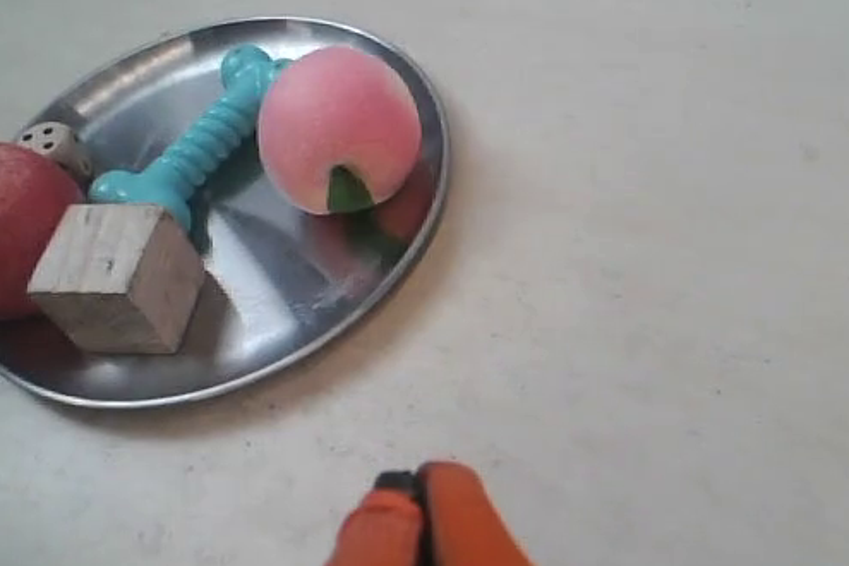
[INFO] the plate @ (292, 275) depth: 40.6 cm
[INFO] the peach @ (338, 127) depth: 38.6 cm
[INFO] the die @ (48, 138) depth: 44.8 cm
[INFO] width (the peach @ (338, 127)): 7.6 cm
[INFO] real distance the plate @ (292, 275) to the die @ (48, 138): 15.9 cm
